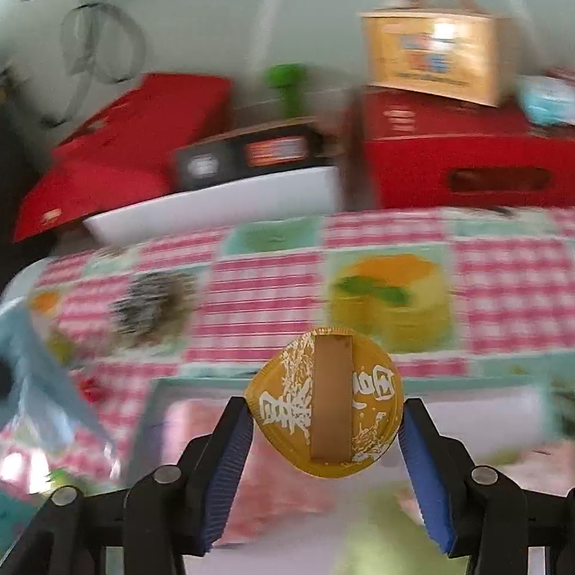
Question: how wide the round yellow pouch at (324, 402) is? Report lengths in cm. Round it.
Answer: Something like 5 cm.

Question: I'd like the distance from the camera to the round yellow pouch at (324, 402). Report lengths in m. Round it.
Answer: I'd estimate 0.11 m.

